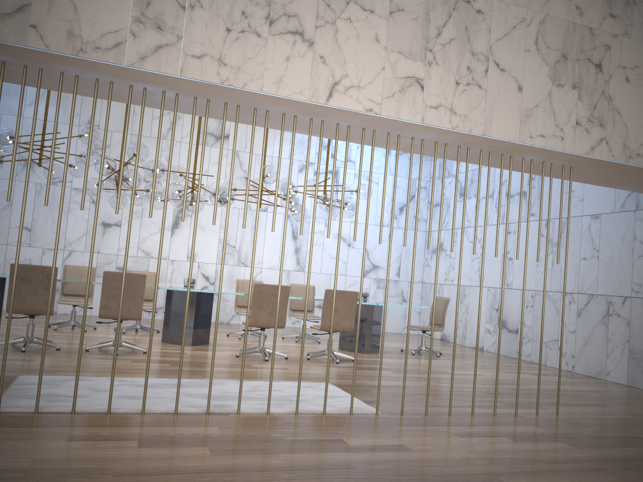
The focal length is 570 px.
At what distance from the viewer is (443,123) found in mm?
4838

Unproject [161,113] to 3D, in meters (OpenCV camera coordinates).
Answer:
(-1.23, -0.98, 4.33)

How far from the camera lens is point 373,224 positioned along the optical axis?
43.8 ft

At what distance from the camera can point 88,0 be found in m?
3.94

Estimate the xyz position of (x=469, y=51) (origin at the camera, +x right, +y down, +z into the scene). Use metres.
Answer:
(1.30, -1.67, 4.95)

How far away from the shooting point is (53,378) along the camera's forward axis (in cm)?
510

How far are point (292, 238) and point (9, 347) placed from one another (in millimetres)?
6884

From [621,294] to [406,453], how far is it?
587cm

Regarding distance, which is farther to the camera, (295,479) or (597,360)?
(597,360)

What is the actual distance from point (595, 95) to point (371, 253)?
8.22m

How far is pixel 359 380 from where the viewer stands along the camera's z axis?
256 inches

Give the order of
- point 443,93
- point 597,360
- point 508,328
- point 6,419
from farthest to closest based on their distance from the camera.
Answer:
point 508,328 > point 597,360 > point 443,93 > point 6,419

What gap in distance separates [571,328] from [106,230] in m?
8.83

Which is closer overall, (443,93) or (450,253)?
(443,93)

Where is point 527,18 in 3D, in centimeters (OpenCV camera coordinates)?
(189, -204, 517)

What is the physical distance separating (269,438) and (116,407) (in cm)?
124

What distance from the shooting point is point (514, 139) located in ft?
16.6

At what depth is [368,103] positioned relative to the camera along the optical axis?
4.62 metres

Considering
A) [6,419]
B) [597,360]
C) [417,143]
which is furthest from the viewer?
[597,360]

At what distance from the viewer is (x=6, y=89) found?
35.8 feet

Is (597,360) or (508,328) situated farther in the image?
(508,328)

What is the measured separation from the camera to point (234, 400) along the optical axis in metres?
4.83

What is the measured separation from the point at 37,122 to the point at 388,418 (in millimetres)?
9577
